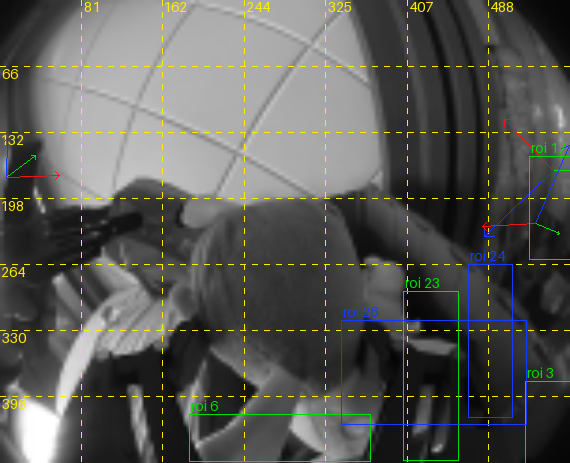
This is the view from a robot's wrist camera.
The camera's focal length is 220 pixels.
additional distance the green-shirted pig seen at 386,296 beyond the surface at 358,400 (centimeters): 25.9
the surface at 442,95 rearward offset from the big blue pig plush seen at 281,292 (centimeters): 29.6
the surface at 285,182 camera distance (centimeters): 70.2
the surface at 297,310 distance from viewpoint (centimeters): 8.2
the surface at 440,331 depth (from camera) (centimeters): 27.6
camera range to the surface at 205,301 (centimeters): 9.2
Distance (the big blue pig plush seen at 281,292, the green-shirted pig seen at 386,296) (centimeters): 31.7
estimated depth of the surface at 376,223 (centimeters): 52.4
